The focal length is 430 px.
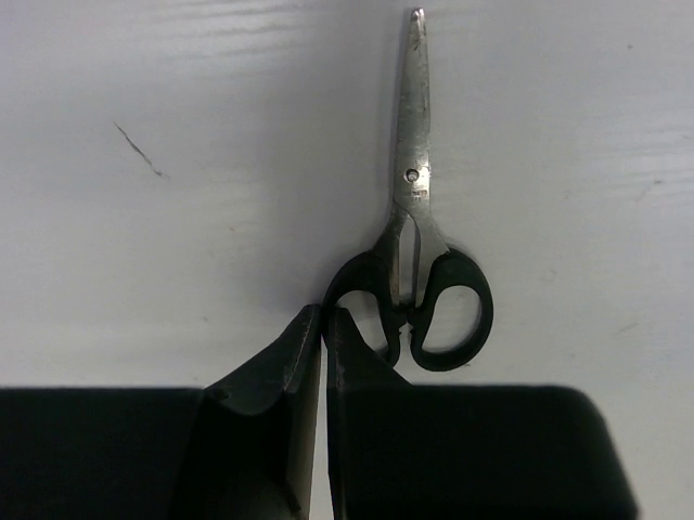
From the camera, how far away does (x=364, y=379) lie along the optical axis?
8.2 centimetres

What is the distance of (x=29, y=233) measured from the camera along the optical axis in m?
0.13

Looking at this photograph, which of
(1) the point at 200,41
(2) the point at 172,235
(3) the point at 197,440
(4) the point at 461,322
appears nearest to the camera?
(3) the point at 197,440

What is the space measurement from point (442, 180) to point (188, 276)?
8.5 cm

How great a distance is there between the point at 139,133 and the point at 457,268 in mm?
99

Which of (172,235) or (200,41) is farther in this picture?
(172,235)

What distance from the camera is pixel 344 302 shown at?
0.14 m

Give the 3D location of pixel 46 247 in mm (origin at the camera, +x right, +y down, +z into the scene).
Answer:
(-92, -6, 130)

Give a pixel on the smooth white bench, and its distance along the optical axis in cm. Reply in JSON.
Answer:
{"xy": [162, 271], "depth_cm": 13.6}

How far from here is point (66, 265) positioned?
0.13 meters

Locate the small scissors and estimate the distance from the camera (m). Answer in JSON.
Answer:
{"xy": [414, 206], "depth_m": 0.125}

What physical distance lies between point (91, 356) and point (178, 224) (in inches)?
2.76

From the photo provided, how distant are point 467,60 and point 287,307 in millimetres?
92

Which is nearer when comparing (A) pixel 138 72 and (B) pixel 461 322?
(A) pixel 138 72

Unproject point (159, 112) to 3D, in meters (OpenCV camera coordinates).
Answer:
(-0.047, -0.040, 0.109)

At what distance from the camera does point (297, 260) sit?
13.5cm

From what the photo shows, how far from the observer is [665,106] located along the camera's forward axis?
11.2 centimetres

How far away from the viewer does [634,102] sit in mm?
111

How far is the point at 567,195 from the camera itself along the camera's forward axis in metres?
0.13
